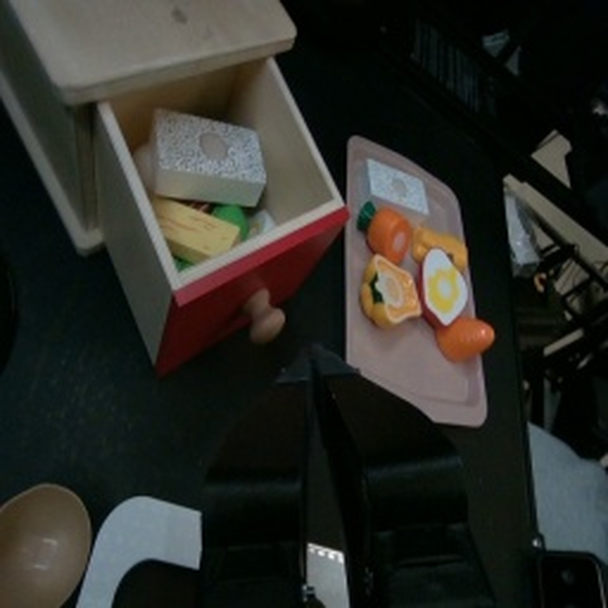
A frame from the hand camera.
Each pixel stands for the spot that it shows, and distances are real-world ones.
Q1. how far is it the spot at pixel (x=176, y=233) to the spot at pixel (x=590, y=324)
A1. 1.799 metres

Q2. From where the camera stands, is the open drawer at (x=226, y=203) or the spot at pixel (x=236, y=27) closer?
A2. the spot at pixel (x=236, y=27)

Q3. Looking at this photo, what's the depth of the spot at pixel (x=255, y=22)?
A3. 0.231 metres

Q4. Judge whether the spot at pixel (x=157, y=466) lies more than 0.4 metres away from the camera.
A4. no

Q5. Tell me how far into the scene the spot at pixel (x=176, y=233) sits, measured from the camera.
A5. 0.225 metres

Q6. The spot at pixel (x=590, y=324) is how far from the camera?
A6. 1.516 metres

Q7. What is the depth value of the spot at pixel (x=203, y=236)?
A7. 0.227 metres

